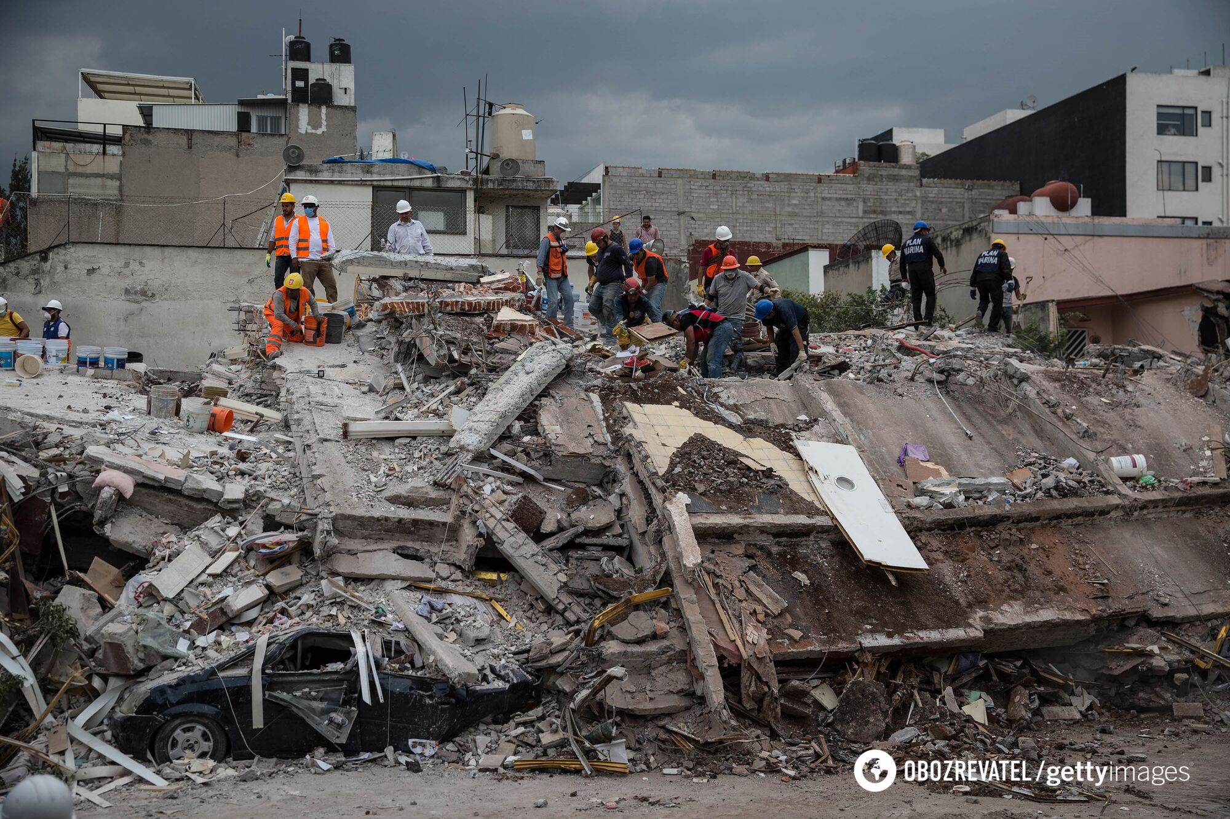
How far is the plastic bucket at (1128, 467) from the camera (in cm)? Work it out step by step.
Edges: (1108, 465), (1146, 462)
Physical size ≈ 36.0 cm
Size in the image = √((1146 - 1108)² + (465 - 462)²) = 38 px
Focal length ≈ 980 px
Depth = focal length × physical size / size in the image = 980 × 36.0 / 38 = 928.4 cm
